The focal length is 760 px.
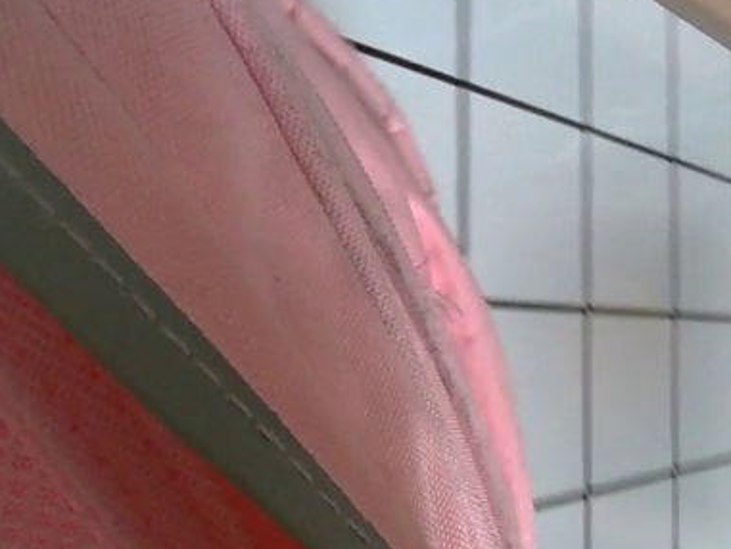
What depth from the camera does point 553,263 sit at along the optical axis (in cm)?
38.9

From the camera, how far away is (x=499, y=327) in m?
0.358

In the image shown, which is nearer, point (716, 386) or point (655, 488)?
point (655, 488)

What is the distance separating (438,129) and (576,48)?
4.98 inches

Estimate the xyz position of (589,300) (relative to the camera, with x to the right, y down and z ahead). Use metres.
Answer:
(0.124, 0.014, 0.410)

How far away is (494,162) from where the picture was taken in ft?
1.194

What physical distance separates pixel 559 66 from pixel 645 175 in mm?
100

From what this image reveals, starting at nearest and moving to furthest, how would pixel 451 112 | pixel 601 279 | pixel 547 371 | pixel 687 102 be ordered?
1. pixel 451 112
2. pixel 547 371
3. pixel 601 279
4. pixel 687 102

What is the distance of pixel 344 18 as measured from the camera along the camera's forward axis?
1.010 feet

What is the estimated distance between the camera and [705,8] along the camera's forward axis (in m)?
0.519

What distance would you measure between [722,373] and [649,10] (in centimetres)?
24.9

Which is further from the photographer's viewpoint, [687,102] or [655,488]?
[687,102]

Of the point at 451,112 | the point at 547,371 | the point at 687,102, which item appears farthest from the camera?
the point at 687,102

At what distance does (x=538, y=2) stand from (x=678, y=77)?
151 mm

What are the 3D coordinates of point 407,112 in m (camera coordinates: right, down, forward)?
(0.018, -0.068, 0.327)

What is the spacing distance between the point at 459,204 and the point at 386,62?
6.9 cm

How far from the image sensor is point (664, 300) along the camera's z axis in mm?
465

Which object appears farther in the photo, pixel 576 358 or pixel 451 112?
pixel 576 358

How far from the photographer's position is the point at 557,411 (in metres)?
0.384

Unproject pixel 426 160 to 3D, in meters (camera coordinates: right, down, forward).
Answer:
(0.027, -0.049, 0.333)

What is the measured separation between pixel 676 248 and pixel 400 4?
257mm

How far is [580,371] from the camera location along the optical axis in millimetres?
400

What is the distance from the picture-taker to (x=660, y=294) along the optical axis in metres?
0.462
